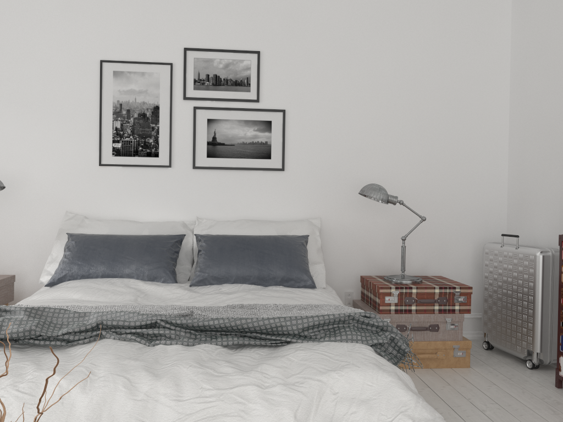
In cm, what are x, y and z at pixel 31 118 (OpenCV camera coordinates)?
(-190, -70, 371)

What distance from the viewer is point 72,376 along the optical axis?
161 centimetres

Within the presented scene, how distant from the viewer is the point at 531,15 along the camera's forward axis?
12.3 ft

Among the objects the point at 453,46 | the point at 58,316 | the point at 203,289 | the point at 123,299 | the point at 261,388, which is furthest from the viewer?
the point at 453,46

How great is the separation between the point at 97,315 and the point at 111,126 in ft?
6.65

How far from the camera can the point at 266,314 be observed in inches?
90.2

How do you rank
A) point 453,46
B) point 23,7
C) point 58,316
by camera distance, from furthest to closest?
point 453,46, point 23,7, point 58,316

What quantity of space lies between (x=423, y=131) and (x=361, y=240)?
3.40 feet

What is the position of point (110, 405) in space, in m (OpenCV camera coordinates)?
(-0.54, 0.62, 1.54)

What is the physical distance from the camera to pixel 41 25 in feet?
12.1

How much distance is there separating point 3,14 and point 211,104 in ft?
5.54

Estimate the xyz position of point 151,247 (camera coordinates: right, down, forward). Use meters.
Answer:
(-0.87, 0.24, 3.25)

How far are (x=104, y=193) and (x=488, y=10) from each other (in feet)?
11.3

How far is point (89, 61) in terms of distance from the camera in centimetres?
374

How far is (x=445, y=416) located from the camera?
8.34 feet

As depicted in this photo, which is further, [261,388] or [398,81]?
[398,81]

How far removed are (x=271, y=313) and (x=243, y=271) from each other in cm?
91

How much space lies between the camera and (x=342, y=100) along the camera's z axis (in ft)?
12.9

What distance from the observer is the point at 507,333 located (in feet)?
11.5

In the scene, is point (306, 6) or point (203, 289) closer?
point (203, 289)

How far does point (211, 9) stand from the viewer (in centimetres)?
382

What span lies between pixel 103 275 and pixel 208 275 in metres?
0.66
